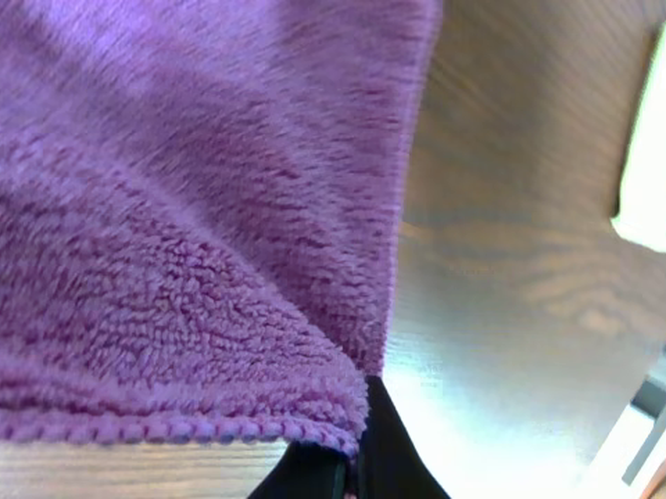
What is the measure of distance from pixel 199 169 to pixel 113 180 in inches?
1.08

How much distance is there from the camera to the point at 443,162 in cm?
22.9

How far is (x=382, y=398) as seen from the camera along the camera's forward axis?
8.2cm

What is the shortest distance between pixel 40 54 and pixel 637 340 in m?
0.580

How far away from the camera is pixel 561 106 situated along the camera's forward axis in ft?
0.860

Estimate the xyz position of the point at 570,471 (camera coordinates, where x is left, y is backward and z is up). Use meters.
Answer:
(-0.293, -0.540, -0.274)

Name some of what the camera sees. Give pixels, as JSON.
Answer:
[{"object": "cloth", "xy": [147, 237]}]

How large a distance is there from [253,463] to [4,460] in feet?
0.365

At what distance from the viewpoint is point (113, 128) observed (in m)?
0.140

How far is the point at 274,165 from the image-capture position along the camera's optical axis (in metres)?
0.162

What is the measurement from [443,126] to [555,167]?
0.355 feet

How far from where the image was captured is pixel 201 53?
14.7cm

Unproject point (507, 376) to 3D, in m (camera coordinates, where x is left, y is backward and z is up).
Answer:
(-0.140, -0.356, -0.102)

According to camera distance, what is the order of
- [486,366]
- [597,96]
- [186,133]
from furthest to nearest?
[486,366], [597,96], [186,133]

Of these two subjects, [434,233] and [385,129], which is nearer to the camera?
[385,129]

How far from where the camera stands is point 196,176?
0.502 feet

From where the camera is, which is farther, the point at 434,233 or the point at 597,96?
the point at 597,96

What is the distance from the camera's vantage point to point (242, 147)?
0.157 m
